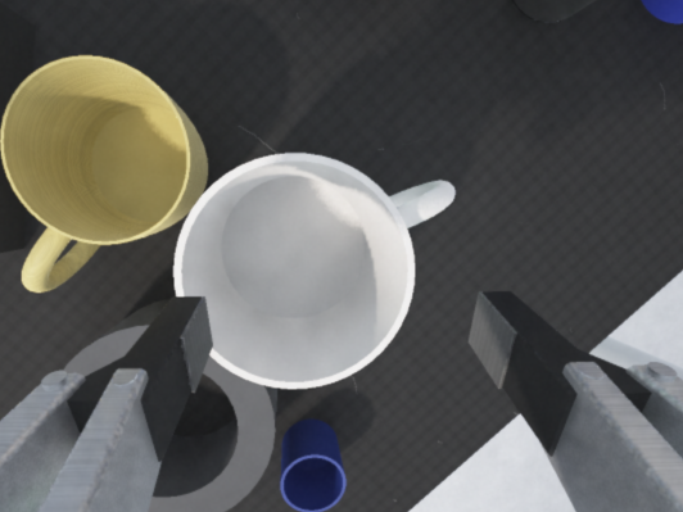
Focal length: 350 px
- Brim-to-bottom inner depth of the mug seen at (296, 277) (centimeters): 7.6
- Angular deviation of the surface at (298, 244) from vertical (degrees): 90
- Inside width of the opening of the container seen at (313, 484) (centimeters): 3.5
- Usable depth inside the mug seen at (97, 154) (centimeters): 5.5
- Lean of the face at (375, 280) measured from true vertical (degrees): 1
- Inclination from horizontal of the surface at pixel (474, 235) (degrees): 0
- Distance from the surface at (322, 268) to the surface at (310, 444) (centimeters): 10.5
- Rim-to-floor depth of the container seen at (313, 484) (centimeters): 3.1
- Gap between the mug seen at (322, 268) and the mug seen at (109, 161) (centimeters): 1.0
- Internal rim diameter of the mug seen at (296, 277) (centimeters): 8.7
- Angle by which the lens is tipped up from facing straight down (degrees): 12
